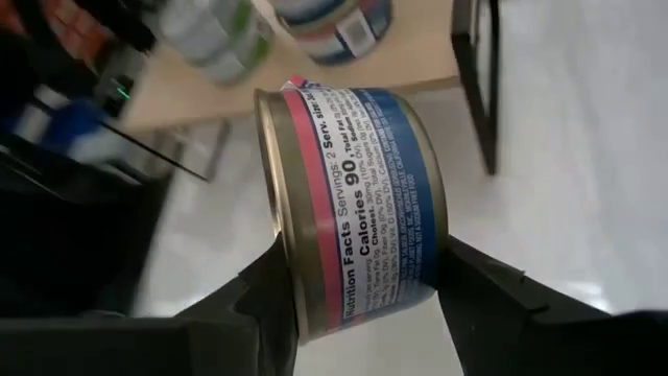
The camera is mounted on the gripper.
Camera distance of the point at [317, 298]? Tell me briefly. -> Estimated at 8.6 centimeters.
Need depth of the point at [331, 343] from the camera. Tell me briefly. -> Maybe 33.5 centimeters.
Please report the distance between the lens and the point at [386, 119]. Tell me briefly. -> Maybe 9.3 centimeters.
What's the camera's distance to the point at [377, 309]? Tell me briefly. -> Looks like 9.5 centimeters.
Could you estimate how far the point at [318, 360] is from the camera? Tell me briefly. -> 33.2 centimeters or so.
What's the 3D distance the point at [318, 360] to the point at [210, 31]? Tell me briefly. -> About 31.4 centimeters apart.
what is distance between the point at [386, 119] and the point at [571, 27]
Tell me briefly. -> Best guess: 39.5 centimeters.
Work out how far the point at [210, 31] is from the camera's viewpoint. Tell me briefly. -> Roughly 27.1 centimeters.
